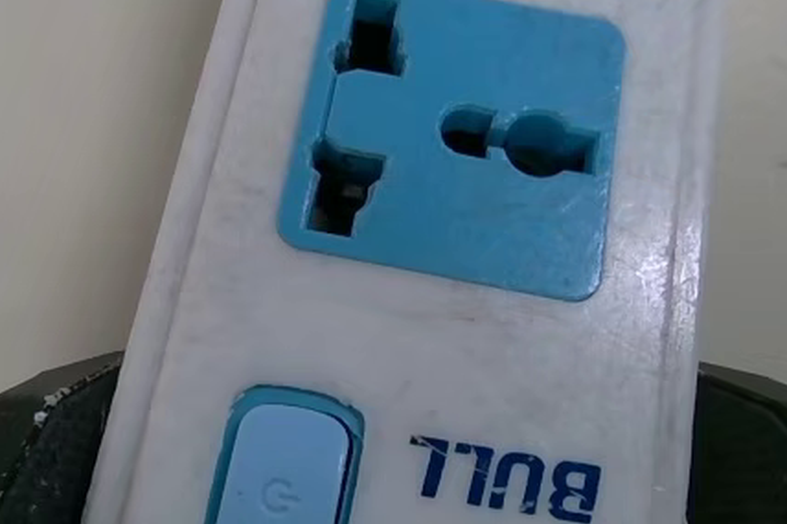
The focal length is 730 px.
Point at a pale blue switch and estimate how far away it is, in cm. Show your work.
Position in the image: (287, 460)
Edges: (223, 490), (339, 514)
Span in pixels = √((339 - 223)² + (514 - 490)²) = 118 px
Real span ≈ 1.1 cm
Depth = focal length × real span / span in pixels = 730 × 1.1 / 118 = 6.8 cm
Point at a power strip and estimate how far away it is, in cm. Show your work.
Position in the image: (390, 488)
Edges: (149, 279), (695, 327)
Span in pixels = √((695 - 149)² + (327 - 279)²) = 548 px
Real span ≈ 5.7 cm
Depth = focal length × real span / span in pixels = 730 × 5.7 / 548 = 7.6 cm
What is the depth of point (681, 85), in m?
0.081
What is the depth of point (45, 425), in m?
0.070
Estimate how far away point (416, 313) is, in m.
0.075
